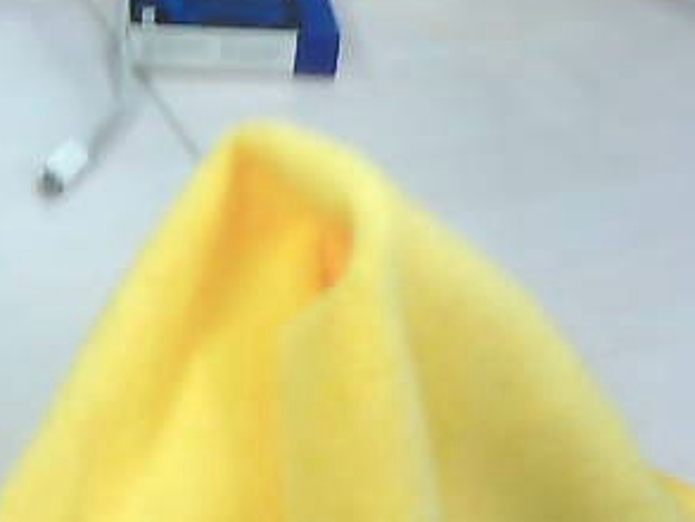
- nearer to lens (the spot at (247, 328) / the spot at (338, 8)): the spot at (247, 328)
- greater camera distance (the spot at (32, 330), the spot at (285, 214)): the spot at (32, 330)
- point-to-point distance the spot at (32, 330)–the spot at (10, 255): 41 millimeters
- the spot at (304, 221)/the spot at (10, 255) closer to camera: the spot at (304, 221)
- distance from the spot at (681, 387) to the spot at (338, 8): 293 millimeters
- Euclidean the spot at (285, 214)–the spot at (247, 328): 28 millimeters
